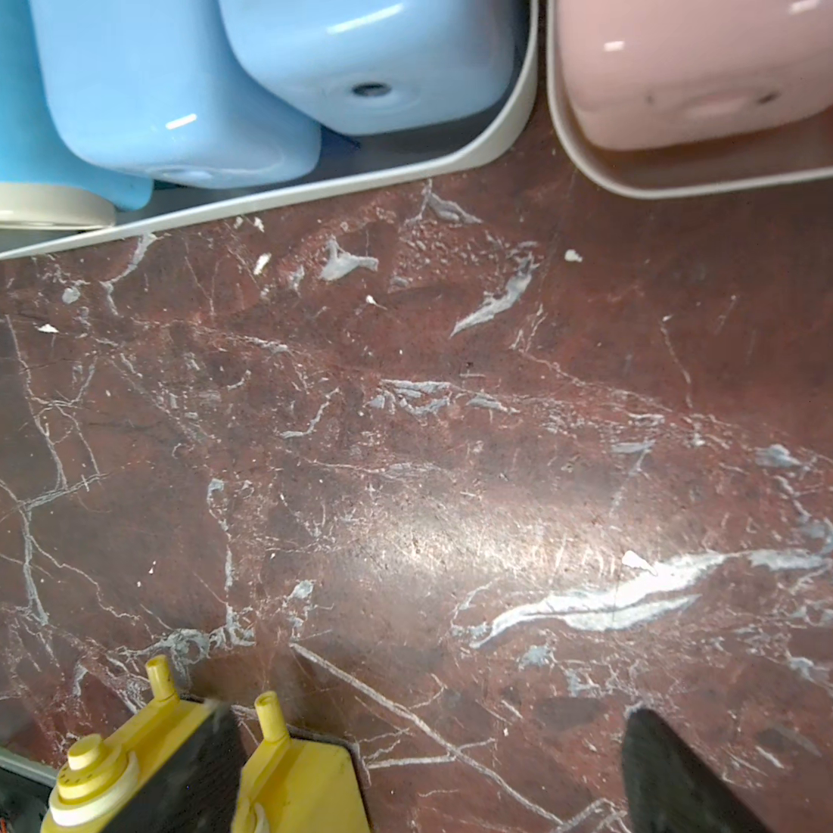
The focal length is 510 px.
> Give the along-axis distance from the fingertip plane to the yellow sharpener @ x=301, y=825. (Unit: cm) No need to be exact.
About 7 cm.
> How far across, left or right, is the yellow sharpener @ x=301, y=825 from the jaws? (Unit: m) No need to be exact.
Left 0.06 m.
